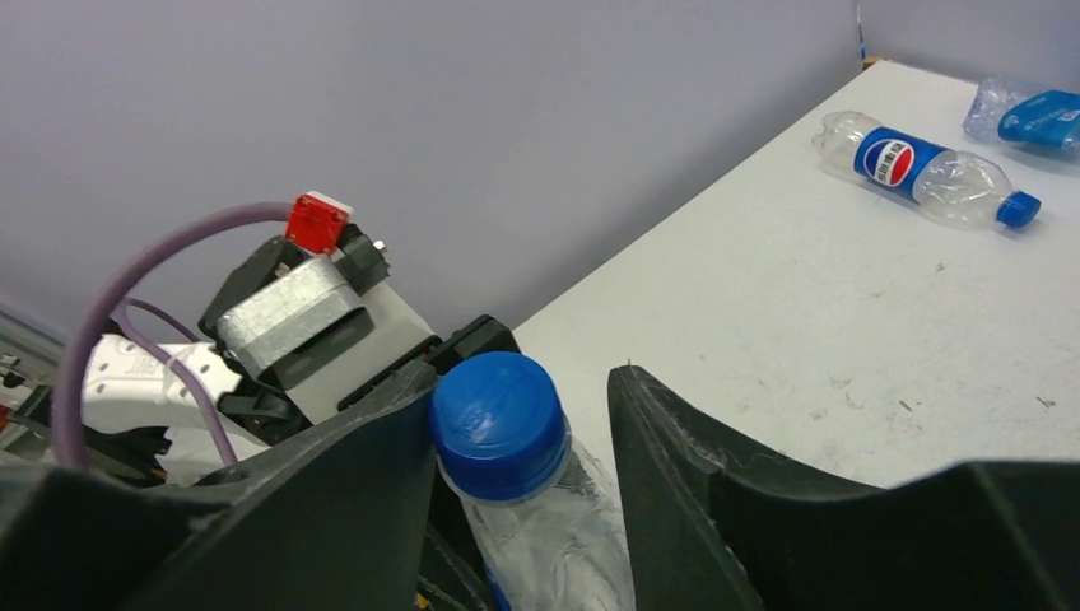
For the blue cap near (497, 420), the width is 2.8cm.
